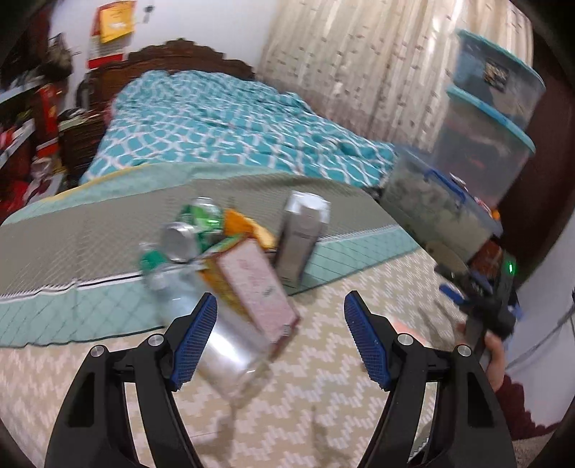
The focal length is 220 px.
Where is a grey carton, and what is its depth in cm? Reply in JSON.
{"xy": [303, 238], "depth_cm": 25.2}
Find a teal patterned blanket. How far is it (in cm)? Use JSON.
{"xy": [216, 122], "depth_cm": 94.0}
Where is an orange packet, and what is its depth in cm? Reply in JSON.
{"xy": [248, 224], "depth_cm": 29.8}
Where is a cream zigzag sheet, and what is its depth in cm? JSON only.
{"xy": [358, 378], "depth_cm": 22.8}
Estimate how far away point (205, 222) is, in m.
0.31
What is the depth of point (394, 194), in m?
0.71
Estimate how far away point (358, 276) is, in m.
0.36
